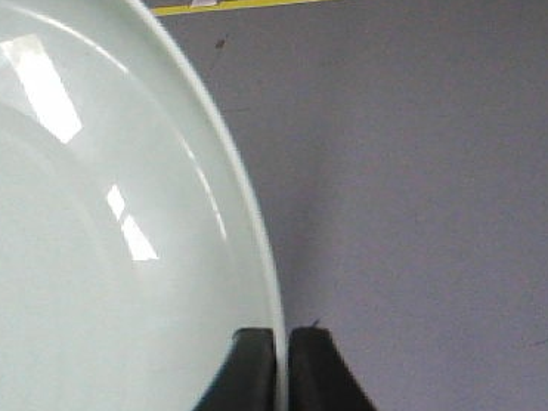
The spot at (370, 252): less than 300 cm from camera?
Yes.
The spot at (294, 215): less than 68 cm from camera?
No.
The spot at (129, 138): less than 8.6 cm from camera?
No.
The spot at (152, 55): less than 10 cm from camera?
No.
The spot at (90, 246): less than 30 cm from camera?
Yes.
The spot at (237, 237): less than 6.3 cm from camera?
No.
